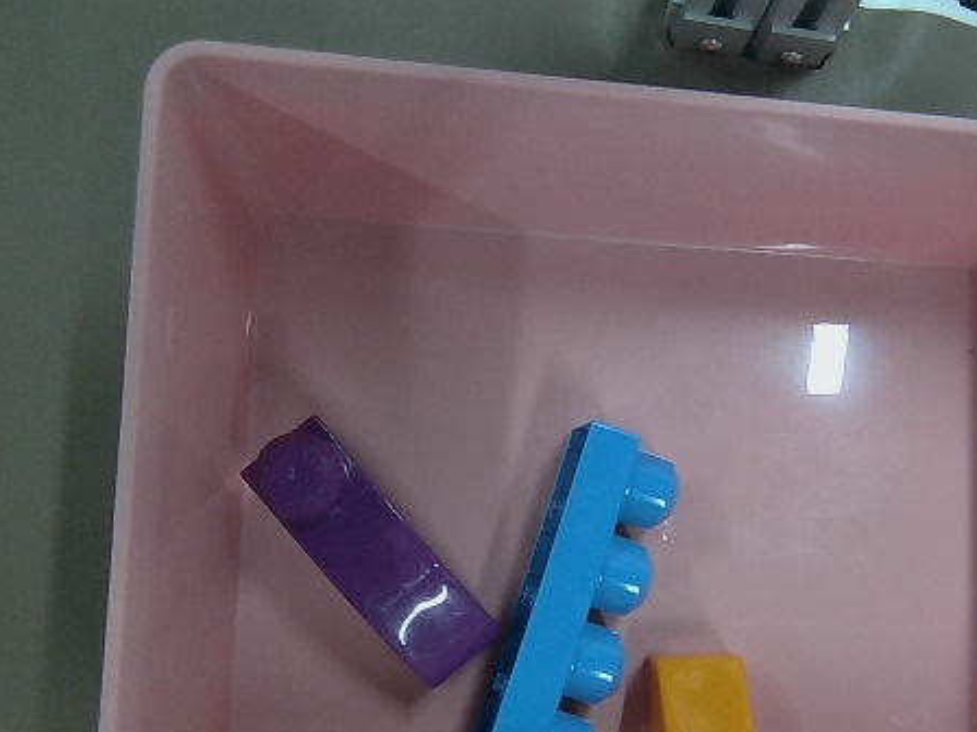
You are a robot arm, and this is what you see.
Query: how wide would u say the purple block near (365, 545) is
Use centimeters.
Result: I'd put it at 3.1 cm.
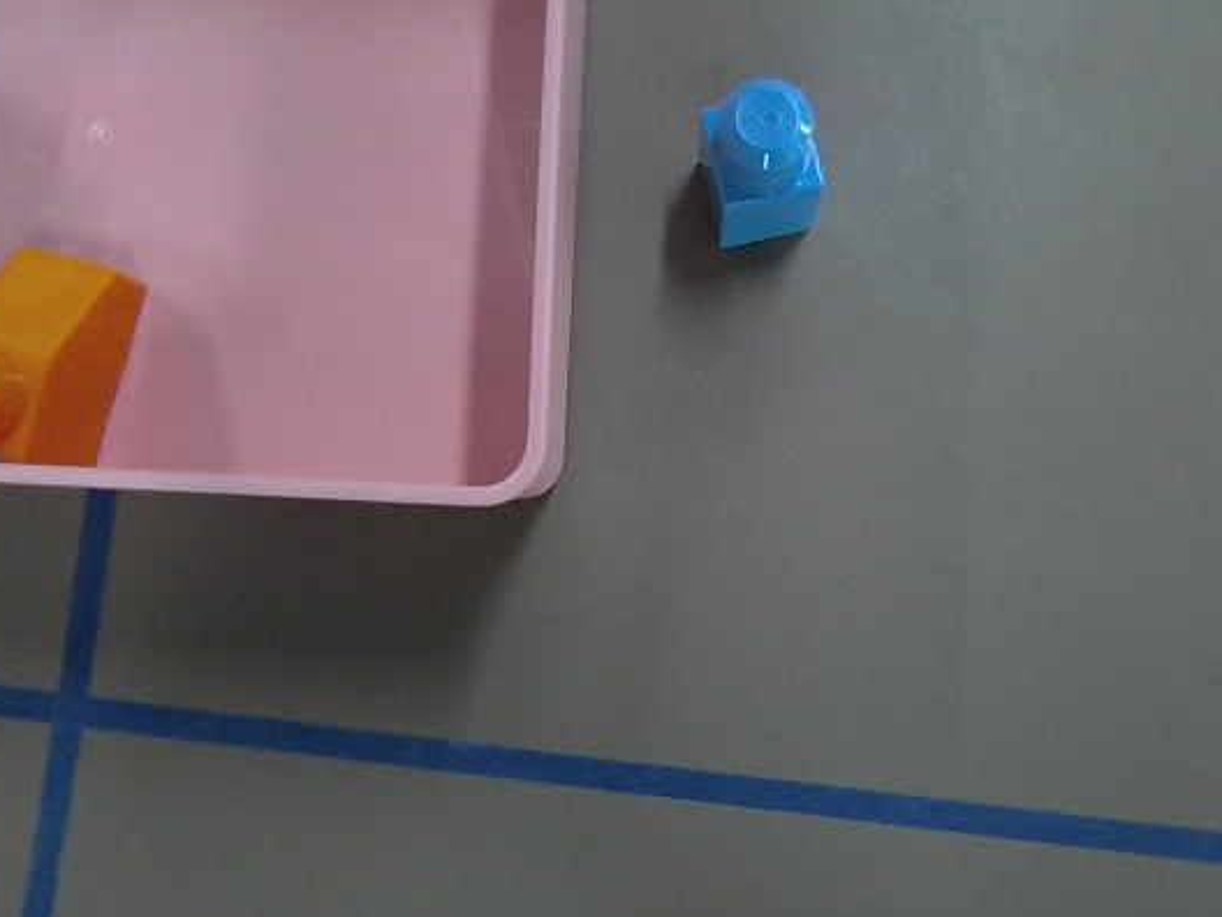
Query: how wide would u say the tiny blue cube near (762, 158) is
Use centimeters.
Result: I'd put it at 3.3 cm.
